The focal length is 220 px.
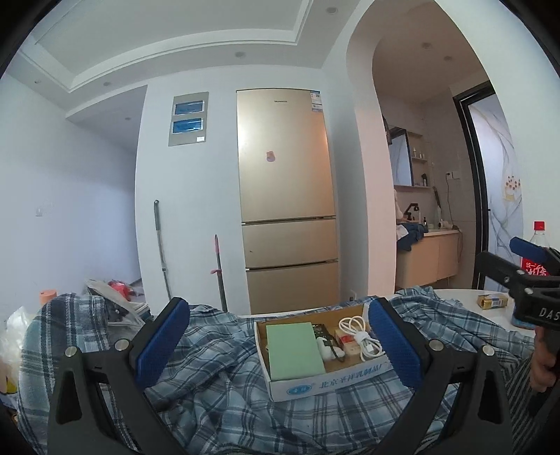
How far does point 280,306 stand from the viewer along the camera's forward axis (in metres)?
1.169

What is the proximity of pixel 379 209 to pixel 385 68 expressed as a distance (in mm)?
1391

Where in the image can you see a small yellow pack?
(494, 301)

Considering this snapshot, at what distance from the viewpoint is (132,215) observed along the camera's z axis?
9.956 feet

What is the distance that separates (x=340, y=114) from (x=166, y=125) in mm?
1449

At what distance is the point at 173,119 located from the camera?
148.3cm

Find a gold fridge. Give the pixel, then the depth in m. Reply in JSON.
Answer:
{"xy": [287, 196], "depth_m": 1.143}

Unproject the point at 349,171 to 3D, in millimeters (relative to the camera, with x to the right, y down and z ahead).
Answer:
(511, -476, 1477)

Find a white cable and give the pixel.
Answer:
(361,336)

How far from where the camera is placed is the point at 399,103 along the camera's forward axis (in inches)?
69.01

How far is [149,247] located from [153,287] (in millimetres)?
338

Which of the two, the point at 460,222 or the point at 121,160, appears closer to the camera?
the point at 460,222

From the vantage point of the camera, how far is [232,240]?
162.0 cm

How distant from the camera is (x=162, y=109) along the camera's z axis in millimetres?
1459

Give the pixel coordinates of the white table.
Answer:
[459, 298]

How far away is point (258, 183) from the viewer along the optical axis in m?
1.118

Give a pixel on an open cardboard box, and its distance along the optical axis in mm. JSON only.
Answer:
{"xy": [308, 385], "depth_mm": 217}

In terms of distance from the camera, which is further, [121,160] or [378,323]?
[121,160]

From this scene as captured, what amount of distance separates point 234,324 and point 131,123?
3070 mm

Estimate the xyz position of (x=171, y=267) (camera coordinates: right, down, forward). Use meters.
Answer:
(-0.874, 0.253, 1.562)

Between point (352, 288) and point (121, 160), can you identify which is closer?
point (352, 288)

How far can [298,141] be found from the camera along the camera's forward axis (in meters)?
1.133
